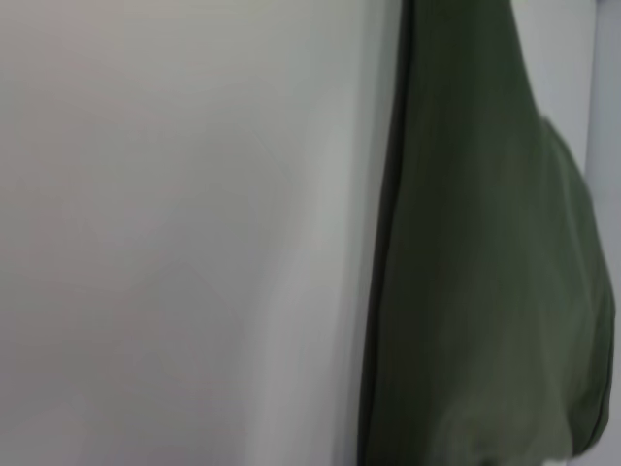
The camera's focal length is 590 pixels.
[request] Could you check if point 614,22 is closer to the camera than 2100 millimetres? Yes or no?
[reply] Yes
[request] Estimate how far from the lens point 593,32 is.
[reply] Around 903 millimetres
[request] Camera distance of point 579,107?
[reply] Around 753 millimetres
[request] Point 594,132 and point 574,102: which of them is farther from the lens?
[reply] Point 594,132
